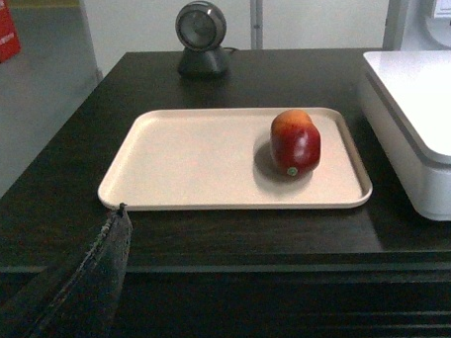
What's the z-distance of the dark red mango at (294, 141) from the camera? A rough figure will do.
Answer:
17 inches
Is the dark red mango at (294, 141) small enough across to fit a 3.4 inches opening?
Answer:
yes
